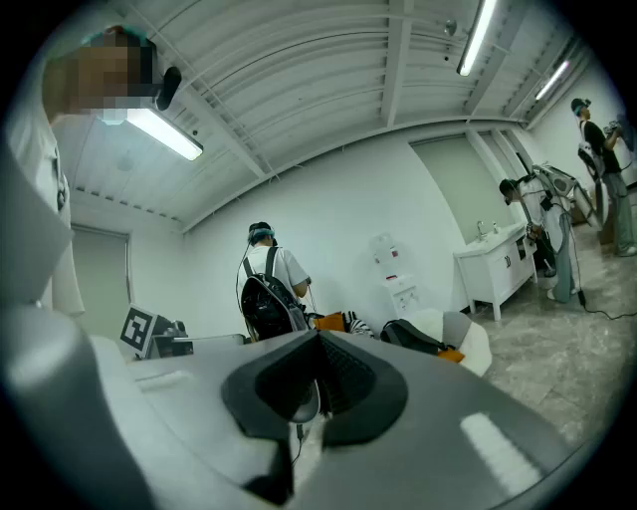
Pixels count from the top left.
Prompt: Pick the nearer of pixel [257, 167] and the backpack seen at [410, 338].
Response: The backpack seen at [410, 338], I think.

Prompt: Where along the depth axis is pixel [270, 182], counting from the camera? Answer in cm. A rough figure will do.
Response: I'd estimate 213 cm.

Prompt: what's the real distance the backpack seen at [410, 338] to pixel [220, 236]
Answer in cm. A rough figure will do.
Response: Close to 280 cm.

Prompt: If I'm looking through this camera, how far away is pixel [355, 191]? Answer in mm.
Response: Looks like 1816 mm.

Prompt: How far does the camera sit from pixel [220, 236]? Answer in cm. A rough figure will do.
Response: The camera is 223 cm from pixel [220, 236].

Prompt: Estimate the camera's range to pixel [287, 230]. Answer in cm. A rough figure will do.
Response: About 197 cm.

